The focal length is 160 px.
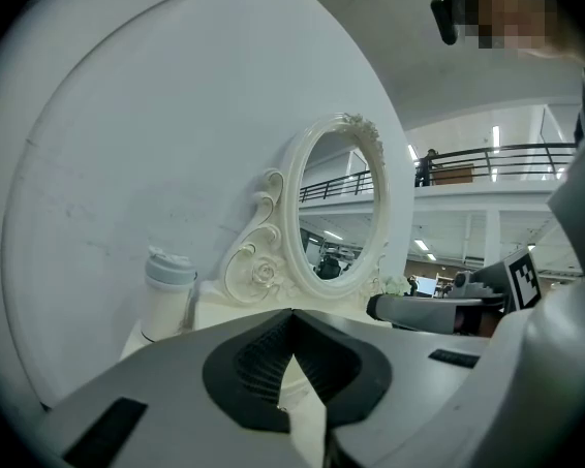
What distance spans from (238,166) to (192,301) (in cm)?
33.0

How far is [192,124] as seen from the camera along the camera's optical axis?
0.941 ft

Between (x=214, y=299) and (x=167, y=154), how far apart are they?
0.336m

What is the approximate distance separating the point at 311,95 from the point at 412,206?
3.767 ft

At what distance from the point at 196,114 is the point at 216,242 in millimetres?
323

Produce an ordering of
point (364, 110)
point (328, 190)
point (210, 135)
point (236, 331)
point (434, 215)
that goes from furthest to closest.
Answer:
point (434, 215)
point (364, 110)
point (328, 190)
point (210, 135)
point (236, 331)

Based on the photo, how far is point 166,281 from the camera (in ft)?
0.661

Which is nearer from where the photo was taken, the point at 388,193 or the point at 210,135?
the point at 210,135

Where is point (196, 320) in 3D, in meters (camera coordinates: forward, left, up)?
(0.225, 0.163, -0.150)

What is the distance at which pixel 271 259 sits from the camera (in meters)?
0.357

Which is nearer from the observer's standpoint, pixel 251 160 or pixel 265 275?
pixel 265 275

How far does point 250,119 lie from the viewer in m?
0.360

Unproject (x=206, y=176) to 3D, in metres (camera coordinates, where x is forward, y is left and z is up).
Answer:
(0.322, 0.202, 0.133)

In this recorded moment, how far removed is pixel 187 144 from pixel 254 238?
27.4 cm

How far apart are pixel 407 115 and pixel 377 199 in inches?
188.86

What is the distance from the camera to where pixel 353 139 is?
0.562 metres

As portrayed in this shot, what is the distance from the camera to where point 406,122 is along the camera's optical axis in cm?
313.5

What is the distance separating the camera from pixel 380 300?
13.3 cm

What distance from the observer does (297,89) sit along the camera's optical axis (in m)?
0.424

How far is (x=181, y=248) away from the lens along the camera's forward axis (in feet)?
1.002

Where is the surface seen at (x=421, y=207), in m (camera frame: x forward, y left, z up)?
(2.647, -2.674, 0.539)

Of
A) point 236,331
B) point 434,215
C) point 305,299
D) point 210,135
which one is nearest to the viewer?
point 236,331

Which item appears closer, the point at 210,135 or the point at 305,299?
the point at 210,135
